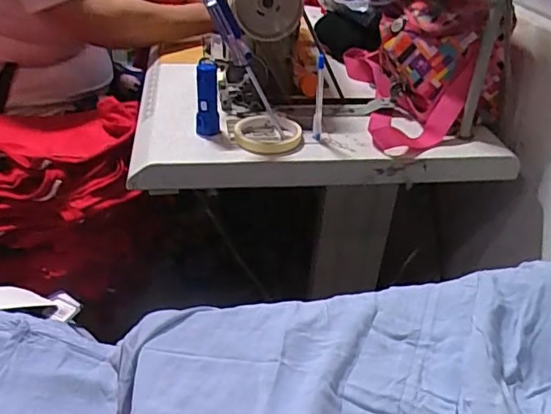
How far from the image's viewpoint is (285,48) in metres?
0.828

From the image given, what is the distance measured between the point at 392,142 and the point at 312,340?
0.376 m

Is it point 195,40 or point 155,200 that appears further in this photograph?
point 195,40

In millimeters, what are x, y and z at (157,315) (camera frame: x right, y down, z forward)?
(-101, 93, 454)

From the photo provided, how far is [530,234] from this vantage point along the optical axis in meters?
0.864

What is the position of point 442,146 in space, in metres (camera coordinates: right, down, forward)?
(0.234, -0.084, 0.743)

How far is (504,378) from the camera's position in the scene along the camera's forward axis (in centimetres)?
41.0

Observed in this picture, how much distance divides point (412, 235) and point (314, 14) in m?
0.605

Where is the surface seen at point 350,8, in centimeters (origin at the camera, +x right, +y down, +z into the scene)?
(13.2, -34.9, 93.2)

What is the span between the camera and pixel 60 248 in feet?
2.755

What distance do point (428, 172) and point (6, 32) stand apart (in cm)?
77.7

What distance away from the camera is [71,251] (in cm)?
84.6

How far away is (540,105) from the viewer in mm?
763

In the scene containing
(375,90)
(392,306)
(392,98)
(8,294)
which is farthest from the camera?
(375,90)

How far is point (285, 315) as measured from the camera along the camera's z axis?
1.488 feet

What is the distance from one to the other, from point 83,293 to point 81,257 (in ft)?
0.189

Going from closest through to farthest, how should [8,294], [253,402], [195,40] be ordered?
[253,402], [8,294], [195,40]

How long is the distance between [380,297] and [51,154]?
0.569 meters

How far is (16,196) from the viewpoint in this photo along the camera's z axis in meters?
0.789

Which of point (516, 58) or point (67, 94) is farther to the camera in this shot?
point (67, 94)

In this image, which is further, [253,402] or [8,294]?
[8,294]

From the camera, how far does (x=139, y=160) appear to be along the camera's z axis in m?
0.681

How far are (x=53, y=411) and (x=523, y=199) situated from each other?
0.727 m
